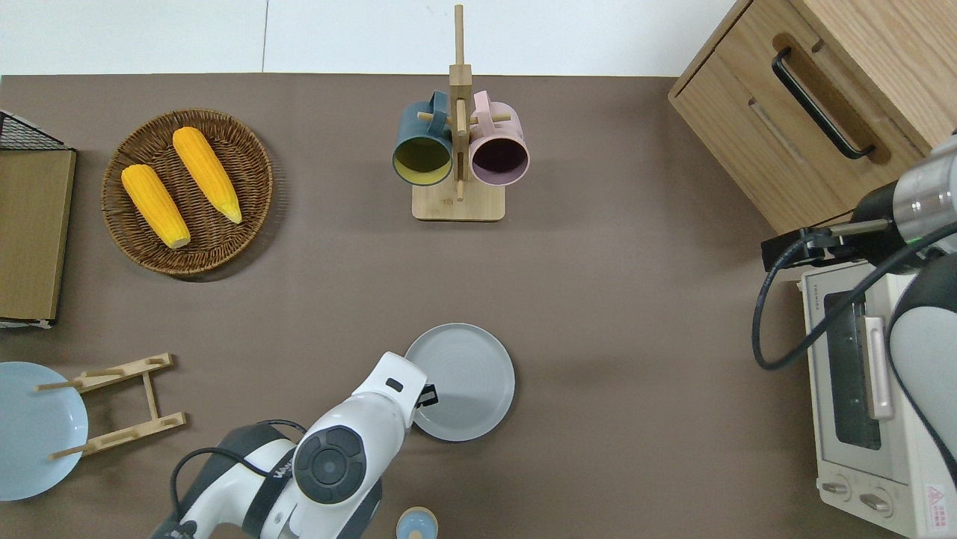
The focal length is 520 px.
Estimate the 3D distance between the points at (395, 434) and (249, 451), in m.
0.153
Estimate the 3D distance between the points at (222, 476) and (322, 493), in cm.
11.8
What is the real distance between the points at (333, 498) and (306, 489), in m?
0.026
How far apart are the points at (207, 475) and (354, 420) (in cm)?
15.7
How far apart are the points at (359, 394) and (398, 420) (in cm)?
5.7
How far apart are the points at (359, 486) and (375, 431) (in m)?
0.054
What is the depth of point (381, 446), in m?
0.520
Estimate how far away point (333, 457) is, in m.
0.487
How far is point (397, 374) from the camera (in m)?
0.636
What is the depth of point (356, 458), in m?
0.489
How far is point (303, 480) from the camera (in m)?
0.483
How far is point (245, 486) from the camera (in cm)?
52.1
